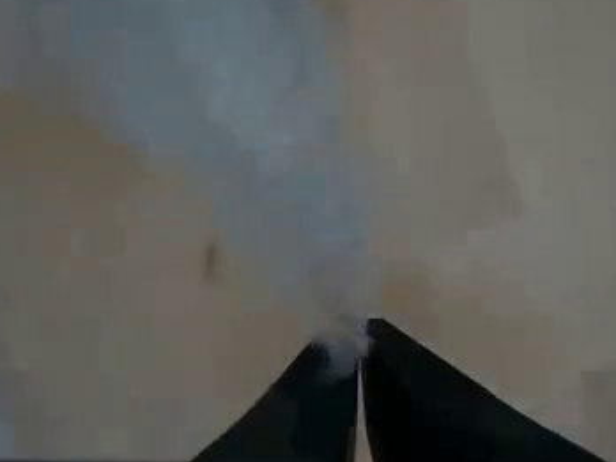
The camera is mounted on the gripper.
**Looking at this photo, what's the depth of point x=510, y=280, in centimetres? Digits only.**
21.4

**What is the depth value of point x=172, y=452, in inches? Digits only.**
8.7

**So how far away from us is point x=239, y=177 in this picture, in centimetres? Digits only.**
23.3

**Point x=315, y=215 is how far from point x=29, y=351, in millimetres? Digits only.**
132

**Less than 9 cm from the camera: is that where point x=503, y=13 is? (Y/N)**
N.

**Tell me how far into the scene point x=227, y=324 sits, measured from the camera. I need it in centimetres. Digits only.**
22.6

